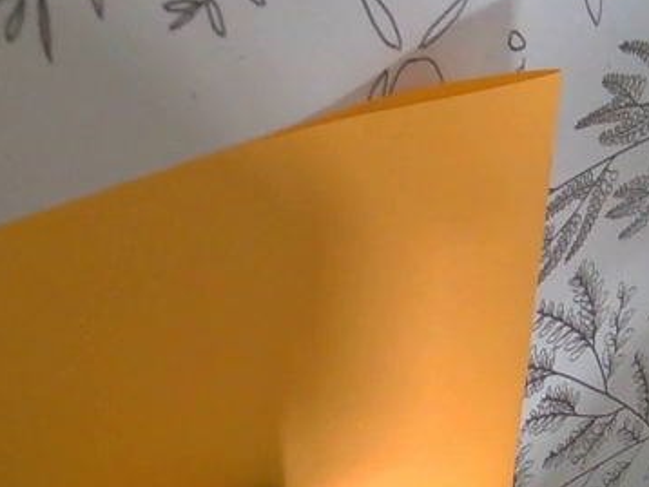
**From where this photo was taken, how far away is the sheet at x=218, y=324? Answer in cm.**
7.5 cm

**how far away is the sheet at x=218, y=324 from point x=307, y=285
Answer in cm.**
1.2 cm

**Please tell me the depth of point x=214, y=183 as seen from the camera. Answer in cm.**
7.0 cm

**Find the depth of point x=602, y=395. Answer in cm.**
15.0 cm

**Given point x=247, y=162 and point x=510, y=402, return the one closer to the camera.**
point x=247, y=162

